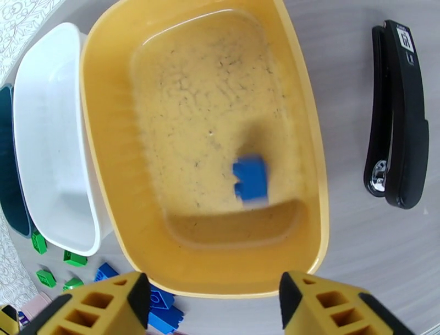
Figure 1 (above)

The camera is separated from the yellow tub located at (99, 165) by 166 mm.
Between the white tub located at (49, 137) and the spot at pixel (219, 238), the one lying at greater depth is the white tub located at (49, 137).
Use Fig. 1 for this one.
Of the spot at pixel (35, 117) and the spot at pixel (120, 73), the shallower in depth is the spot at pixel (120, 73).
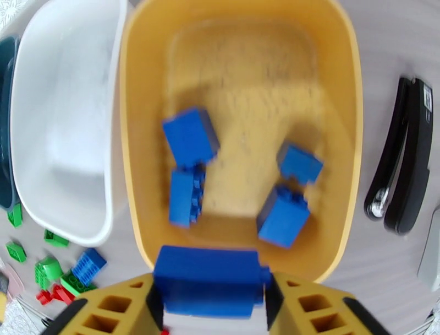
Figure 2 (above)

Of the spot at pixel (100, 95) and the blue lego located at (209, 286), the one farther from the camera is the spot at pixel (100, 95).
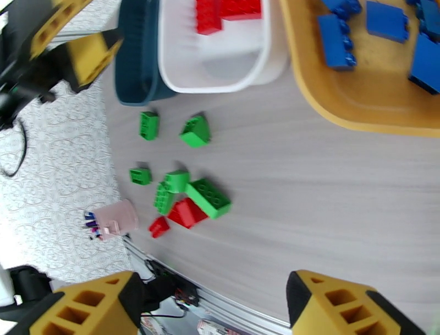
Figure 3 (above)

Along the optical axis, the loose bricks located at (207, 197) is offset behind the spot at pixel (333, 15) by 187 mm.
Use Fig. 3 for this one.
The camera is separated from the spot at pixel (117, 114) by 553 mm.
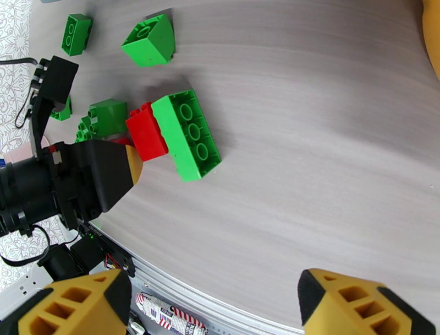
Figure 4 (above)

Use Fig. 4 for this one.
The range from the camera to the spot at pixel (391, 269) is 144 mm.
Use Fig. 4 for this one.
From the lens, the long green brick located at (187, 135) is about 161 mm away.
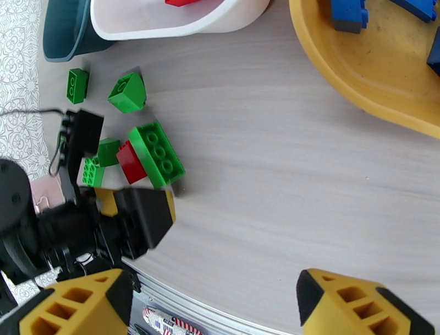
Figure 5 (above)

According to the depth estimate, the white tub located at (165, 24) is 184 mm from the camera.
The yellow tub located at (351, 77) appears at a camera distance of 125 mm.
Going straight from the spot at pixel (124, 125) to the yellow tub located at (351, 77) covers 248 mm.
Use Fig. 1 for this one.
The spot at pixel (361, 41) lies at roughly 146 mm from the camera.
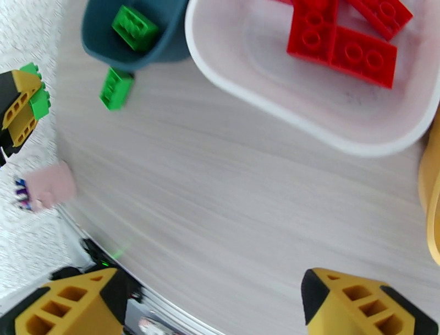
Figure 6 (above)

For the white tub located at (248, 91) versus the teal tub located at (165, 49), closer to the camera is the white tub.
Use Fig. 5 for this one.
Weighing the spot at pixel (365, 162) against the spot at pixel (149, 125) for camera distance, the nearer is the spot at pixel (365, 162).
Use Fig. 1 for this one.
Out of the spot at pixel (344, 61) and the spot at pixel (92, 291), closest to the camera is the spot at pixel (92, 291).
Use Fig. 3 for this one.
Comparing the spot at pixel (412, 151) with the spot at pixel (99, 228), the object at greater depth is the spot at pixel (99, 228).
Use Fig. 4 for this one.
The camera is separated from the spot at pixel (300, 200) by 167 mm.
